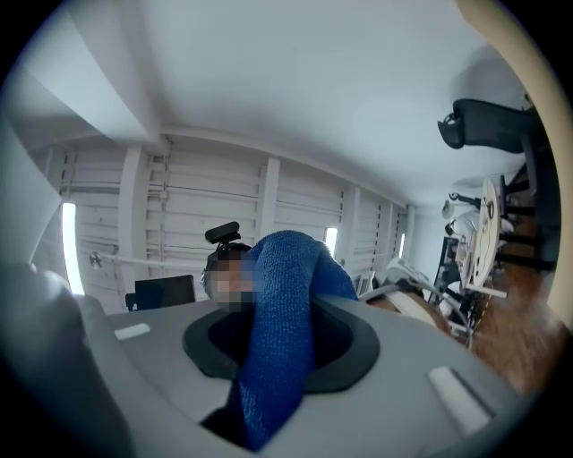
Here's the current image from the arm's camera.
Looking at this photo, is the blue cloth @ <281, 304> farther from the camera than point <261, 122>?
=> nope
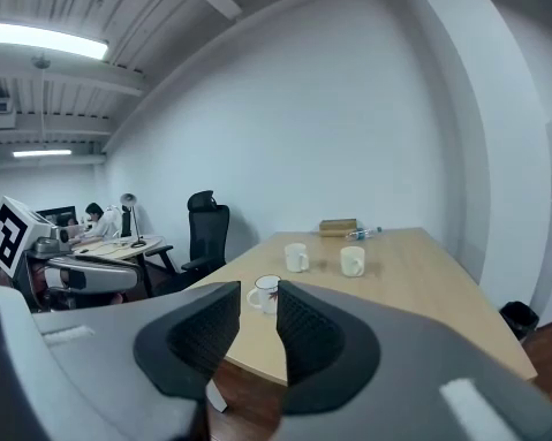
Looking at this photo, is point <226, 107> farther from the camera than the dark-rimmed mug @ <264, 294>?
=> yep
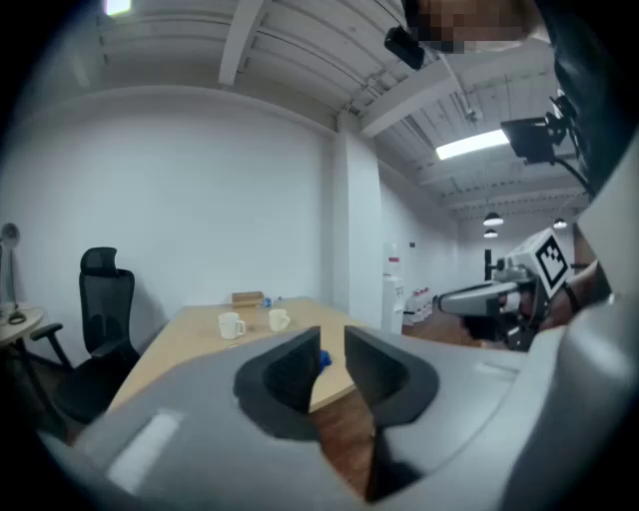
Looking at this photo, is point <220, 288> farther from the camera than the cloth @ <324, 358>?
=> yep
